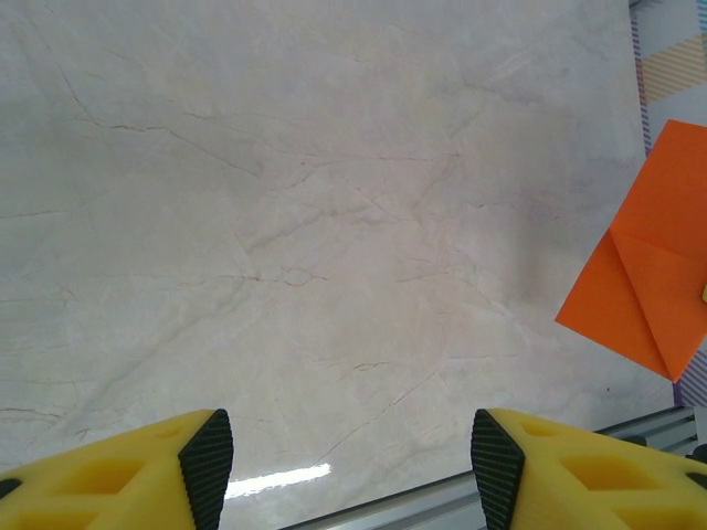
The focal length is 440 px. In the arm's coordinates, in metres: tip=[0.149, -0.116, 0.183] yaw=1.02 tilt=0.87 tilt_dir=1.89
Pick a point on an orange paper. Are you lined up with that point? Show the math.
Orange paper: pixel (634, 300)
Going straight down, the gripper lands at: (151, 380)
Error right in the image ≈ 0.337 m
Error up in the image ≈ 0.049 m
Image right, in the arm's axes = (cos(yaw), sin(yaw)) = (cos(1.02), sin(1.02)) = (0.523, 0.852)
Image up, in the arm's axes = (-sin(yaw), cos(yaw)) = (-0.852, 0.523)
Move = error right * image right + error up * image up = 0.337 * (0.523, 0.852) + 0.049 * (-0.852, 0.523) = (0.135, 0.313) m
Goal = tip + move = (0.149, -0.116) + (0.135, 0.313) = (0.284, 0.197) m
Distance to move = sqrt(0.135^2 + 0.313^2) = 0.341 m
Lined up (within 0.02 m)? 0.341 >= 0.02, so no
